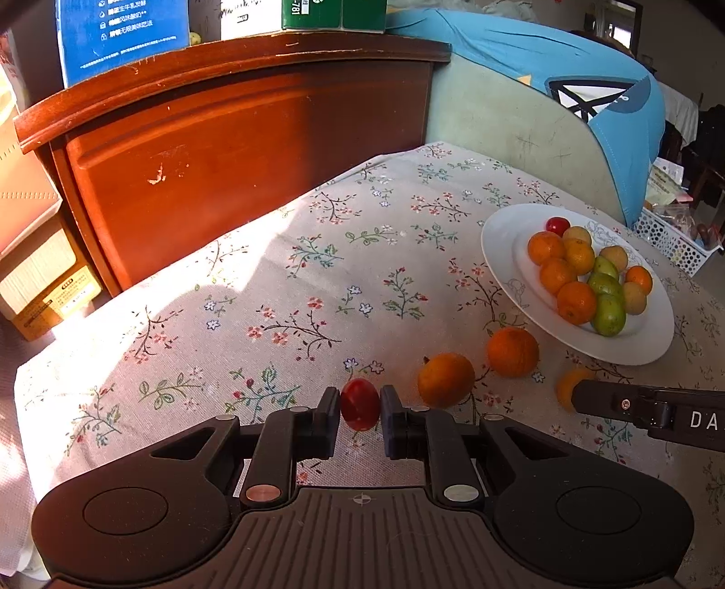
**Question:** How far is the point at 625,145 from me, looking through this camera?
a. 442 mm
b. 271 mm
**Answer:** b

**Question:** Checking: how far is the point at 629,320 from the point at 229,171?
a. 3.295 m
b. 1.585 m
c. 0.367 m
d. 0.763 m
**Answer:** c

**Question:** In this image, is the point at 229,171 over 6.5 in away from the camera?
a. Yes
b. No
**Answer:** a

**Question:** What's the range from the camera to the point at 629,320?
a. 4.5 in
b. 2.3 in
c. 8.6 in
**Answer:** c

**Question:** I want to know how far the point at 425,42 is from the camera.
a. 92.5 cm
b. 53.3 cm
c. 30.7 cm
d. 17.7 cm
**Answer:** c

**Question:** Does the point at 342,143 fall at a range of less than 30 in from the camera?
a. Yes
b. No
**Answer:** a

